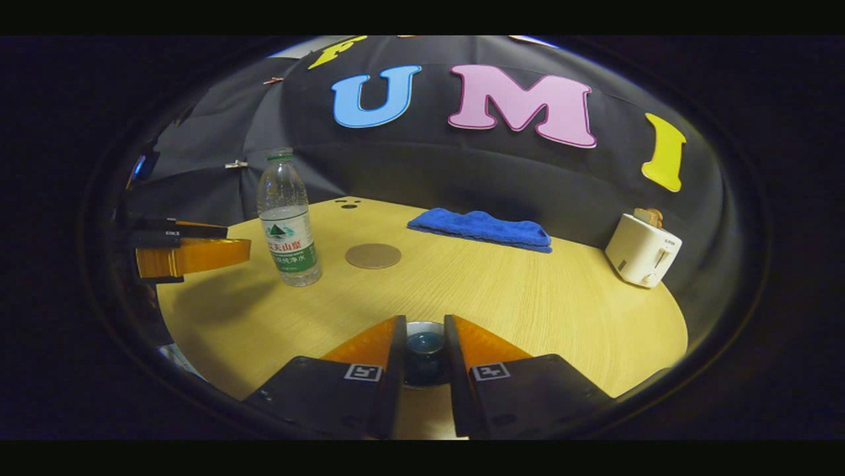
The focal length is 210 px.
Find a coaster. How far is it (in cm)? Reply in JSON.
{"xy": [373, 255], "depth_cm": 42.2}
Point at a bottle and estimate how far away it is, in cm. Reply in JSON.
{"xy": [282, 197], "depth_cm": 21.4}
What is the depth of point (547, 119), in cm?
38.1
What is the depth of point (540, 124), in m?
0.40
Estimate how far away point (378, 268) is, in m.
0.38
